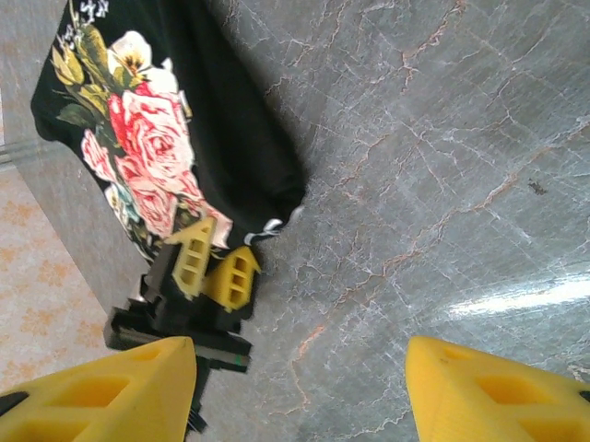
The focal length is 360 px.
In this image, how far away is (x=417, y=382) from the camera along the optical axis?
8.6 cm

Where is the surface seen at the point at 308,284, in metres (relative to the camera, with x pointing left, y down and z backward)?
(-0.007, 0.048, -0.263)

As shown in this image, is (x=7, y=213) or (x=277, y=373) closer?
(x=277, y=373)

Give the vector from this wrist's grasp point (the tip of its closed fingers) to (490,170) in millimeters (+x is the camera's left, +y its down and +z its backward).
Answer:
(-82, -56, -61)

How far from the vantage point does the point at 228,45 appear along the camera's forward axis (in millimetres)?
212

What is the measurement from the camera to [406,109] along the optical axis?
0.550ft

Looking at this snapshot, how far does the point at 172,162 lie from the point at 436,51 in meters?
0.17

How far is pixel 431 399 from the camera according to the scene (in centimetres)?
7.7

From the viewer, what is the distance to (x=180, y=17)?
195 millimetres

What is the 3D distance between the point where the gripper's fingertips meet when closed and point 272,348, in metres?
0.26

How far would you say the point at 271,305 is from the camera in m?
0.31

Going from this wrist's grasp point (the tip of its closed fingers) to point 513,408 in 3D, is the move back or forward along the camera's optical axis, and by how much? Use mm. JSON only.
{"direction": "back", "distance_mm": 35}

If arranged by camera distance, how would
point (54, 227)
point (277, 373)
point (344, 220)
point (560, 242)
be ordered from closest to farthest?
point (560, 242) < point (344, 220) < point (277, 373) < point (54, 227)

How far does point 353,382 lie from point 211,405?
0.32 m

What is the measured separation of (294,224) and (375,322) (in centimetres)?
8.4

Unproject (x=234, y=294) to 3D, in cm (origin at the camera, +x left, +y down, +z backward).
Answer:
(4.6, 5.5, -26.1)

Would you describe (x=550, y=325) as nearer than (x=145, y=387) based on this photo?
No

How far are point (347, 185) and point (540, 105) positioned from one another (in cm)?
9.9

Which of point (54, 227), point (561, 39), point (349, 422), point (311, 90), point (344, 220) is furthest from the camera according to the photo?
point (54, 227)

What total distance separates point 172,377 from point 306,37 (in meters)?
0.17

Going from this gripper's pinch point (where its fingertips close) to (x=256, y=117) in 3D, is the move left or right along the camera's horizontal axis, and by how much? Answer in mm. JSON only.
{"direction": "left", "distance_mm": 24}

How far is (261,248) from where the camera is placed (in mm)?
283

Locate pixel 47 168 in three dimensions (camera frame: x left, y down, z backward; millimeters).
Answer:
(399, -78, -566)

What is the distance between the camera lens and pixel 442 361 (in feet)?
0.24

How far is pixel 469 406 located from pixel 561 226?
11.9 cm

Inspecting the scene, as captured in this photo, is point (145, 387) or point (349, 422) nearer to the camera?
point (145, 387)

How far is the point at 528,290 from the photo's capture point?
0.16 meters
